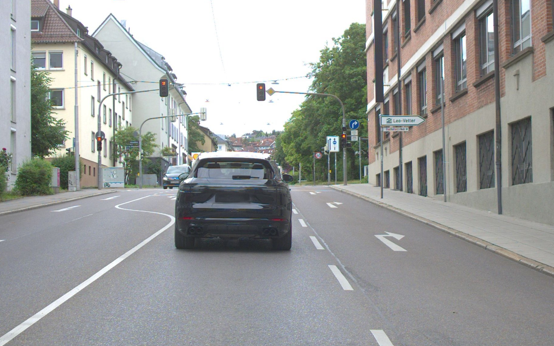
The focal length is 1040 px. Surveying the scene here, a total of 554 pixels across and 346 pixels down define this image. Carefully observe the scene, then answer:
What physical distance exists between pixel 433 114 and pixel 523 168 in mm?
15960

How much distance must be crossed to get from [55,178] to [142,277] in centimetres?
3733

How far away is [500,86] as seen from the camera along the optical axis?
2886 centimetres

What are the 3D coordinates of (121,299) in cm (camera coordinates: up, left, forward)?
(-139, 172, 1152)

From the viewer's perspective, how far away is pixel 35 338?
8.90m

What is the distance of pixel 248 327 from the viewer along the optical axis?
31.3 feet

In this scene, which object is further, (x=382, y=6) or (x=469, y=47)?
(x=382, y=6)

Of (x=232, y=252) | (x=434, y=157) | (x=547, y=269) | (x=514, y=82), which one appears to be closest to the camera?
(x=547, y=269)

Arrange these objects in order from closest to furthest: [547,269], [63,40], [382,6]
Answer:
[547,269] → [382,6] → [63,40]

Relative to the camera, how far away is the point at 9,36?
52.7 meters

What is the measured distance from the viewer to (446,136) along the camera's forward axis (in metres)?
37.4

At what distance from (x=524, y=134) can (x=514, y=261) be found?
9.76 meters

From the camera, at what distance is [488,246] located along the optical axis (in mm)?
19711

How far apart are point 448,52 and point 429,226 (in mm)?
13102

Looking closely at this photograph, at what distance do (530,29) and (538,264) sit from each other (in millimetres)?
12056

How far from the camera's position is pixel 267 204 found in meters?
16.5

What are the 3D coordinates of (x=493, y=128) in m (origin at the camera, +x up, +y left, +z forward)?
(1.26, -6.12, 29.61)

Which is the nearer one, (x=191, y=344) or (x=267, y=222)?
(x=191, y=344)

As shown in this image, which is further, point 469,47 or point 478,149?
point 469,47

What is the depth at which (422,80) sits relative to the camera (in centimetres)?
4353

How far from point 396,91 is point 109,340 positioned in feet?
146

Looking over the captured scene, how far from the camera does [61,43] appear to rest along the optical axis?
79340mm

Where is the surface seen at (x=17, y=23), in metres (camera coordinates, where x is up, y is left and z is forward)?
(7.72, 13.53, 54.25)
